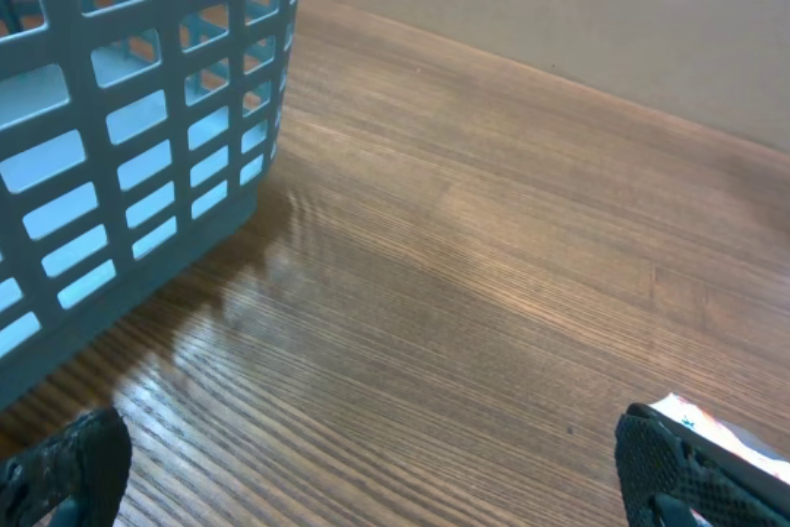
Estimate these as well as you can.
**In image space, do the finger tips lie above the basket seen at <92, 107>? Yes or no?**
no

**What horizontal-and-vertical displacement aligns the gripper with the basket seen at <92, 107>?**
9.1 centimetres left, 5.1 centimetres up

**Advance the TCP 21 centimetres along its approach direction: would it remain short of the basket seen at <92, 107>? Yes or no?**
no

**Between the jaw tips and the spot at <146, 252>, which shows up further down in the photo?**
the jaw tips

